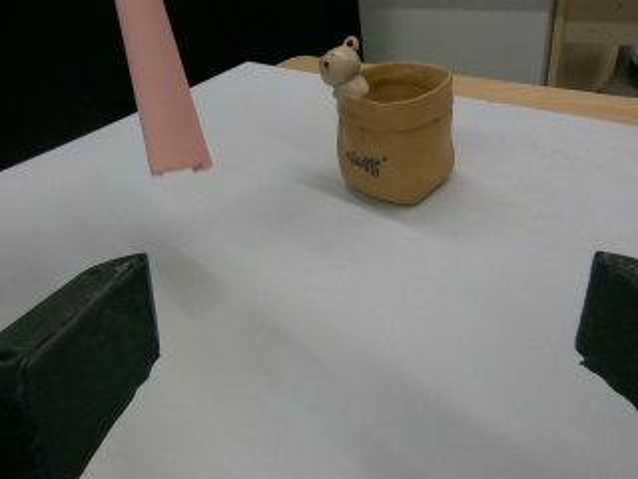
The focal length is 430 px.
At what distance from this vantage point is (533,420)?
0.175m

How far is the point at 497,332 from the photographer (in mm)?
211

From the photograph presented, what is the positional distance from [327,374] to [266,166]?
0.756ft

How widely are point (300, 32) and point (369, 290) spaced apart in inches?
45.67

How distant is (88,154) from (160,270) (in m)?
0.277

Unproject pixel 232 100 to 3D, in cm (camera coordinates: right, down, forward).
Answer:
(-11.0, -17.7, 55.3)

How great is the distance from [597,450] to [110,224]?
0.361 m

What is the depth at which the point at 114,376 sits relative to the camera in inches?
2.99

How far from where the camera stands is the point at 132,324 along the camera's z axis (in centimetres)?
8.2

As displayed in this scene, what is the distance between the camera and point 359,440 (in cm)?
18.4

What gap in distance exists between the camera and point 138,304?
84 millimetres

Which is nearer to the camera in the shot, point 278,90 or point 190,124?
point 190,124

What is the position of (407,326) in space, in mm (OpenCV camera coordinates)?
(46, 45, 225)

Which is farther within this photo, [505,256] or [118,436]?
[505,256]

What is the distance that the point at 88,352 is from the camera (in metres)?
0.069

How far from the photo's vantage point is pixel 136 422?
8.37 inches

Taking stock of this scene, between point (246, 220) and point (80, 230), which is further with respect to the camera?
point (80, 230)

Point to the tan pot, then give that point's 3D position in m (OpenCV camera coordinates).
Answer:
(393, 132), at (0.047, -0.067, 0.270)
